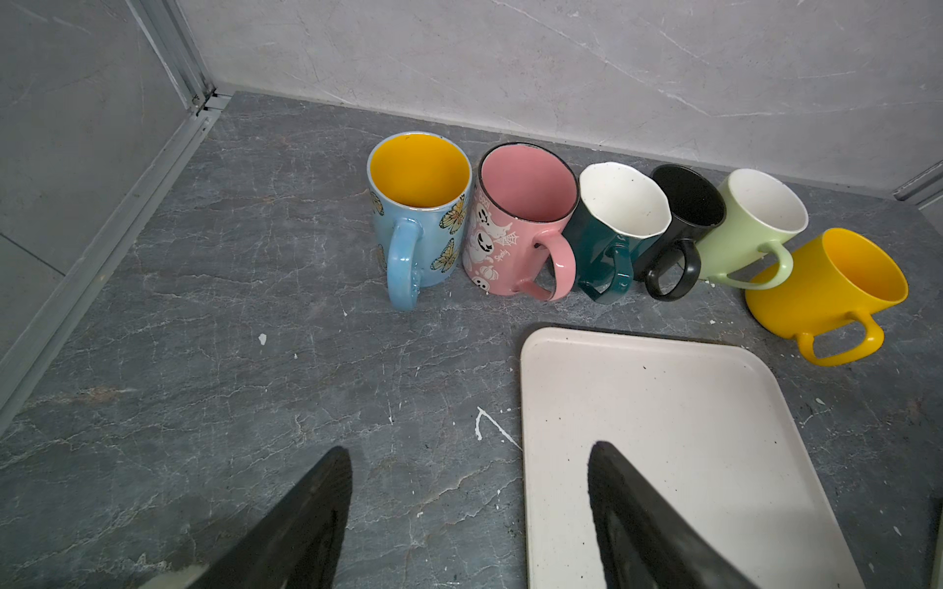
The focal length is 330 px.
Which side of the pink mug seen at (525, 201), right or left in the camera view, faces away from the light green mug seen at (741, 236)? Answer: Left
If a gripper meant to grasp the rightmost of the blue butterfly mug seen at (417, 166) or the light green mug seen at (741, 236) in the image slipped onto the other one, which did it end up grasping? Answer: The blue butterfly mug
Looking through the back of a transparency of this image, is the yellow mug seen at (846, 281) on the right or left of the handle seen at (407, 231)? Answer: Left
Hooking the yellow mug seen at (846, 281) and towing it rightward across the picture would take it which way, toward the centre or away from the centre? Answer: Away from the centre
